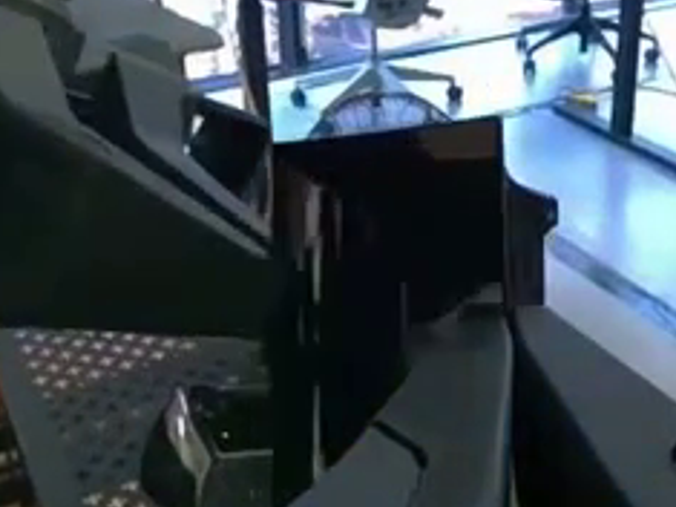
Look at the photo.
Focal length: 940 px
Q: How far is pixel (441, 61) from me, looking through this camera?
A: The estimated depth of pixel (441, 61) from the camera is 3932 mm.
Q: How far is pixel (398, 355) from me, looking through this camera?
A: The estimated depth of pixel (398, 355) from the camera is 128 mm.
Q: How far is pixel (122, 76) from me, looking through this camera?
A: The estimated depth of pixel (122, 76) from the camera is 192 mm.
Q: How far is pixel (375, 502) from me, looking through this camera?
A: The estimated depth of pixel (375, 502) from the camera is 64 mm.
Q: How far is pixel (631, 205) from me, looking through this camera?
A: The estimated depth of pixel (631, 205) from the camera is 2861 mm.
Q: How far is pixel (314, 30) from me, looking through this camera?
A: The estimated depth of pixel (314, 30) from the camera is 3726 mm.
